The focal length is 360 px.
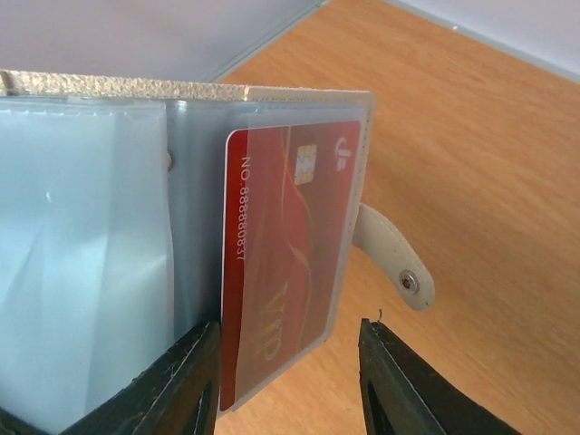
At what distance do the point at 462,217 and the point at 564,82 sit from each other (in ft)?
0.852

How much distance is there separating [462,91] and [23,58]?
1.888 ft

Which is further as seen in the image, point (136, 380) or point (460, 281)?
point (460, 281)

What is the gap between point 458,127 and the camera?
1.515ft

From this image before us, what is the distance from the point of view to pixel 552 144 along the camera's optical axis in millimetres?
429

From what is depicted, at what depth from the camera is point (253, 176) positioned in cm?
8.0

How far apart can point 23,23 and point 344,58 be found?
1.400 ft

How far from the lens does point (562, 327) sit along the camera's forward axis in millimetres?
334

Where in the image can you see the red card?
[280,273]

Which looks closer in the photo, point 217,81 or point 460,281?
point 460,281

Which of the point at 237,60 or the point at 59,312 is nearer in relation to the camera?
the point at 59,312

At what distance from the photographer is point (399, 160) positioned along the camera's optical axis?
0.451 metres

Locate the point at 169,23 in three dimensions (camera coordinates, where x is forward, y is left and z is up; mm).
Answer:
(537, 179, 292)

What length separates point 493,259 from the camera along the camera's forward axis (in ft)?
1.229

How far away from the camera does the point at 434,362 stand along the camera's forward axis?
0.337m

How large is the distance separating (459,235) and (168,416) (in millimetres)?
394

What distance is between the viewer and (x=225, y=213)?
0.253ft

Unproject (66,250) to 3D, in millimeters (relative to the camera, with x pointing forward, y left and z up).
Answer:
(77, 48, -8)
